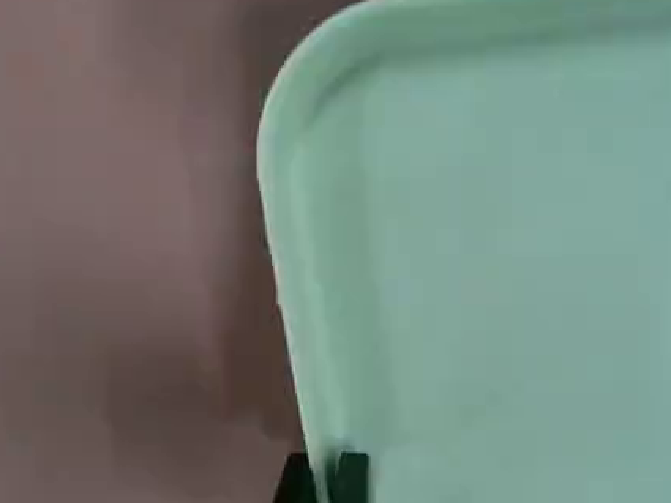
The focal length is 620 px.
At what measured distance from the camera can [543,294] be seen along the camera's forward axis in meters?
0.163

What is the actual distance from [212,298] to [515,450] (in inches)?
3.65

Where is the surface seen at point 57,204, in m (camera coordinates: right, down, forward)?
(-0.066, -0.011, 0.149)

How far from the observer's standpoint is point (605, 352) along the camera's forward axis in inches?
6.41

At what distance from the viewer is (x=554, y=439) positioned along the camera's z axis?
165mm

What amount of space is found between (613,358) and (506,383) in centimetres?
3.0

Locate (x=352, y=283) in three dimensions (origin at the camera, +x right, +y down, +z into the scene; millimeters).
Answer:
(5, 9, 164)

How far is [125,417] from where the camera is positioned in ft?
0.515

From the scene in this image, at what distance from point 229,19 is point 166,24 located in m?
0.014

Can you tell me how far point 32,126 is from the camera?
146 mm

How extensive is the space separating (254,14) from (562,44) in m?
0.075

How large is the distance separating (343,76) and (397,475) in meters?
0.106

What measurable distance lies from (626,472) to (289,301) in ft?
0.348

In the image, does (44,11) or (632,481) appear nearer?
(44,11)

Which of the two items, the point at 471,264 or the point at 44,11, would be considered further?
the point at 471,264

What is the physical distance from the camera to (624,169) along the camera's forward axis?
157 millimetres

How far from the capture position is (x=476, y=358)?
0.541 feet

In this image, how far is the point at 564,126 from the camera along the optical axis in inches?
6.18

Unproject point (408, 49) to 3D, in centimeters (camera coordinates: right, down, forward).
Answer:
(1.8, -4.9, 15.2)

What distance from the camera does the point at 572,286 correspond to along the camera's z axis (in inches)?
6.37
